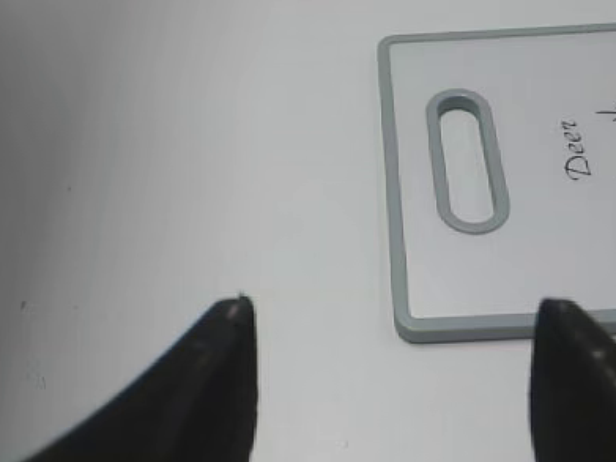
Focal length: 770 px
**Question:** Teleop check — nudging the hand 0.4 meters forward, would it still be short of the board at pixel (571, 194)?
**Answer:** No.

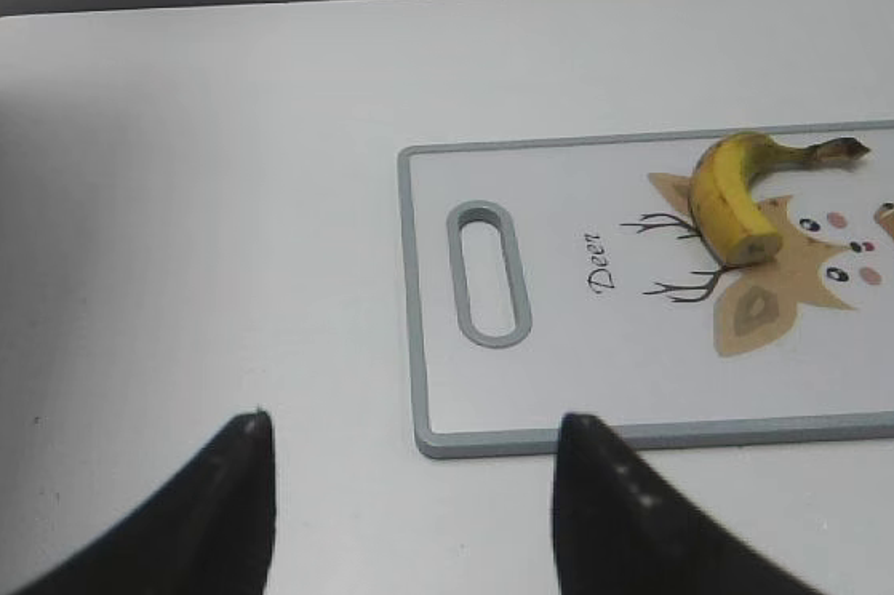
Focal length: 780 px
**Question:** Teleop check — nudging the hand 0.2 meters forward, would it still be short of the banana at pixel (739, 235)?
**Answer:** Yes.

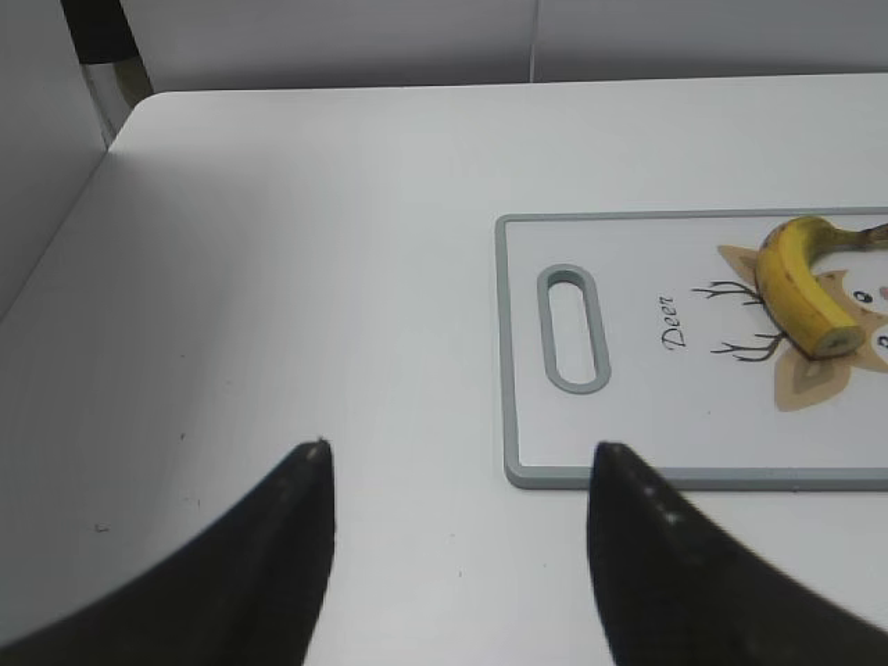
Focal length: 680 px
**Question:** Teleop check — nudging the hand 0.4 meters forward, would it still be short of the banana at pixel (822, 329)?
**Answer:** No.

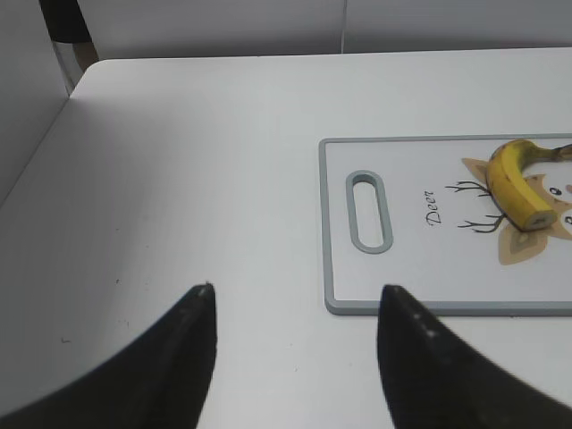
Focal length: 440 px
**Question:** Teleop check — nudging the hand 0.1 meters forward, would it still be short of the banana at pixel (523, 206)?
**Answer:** Yes.

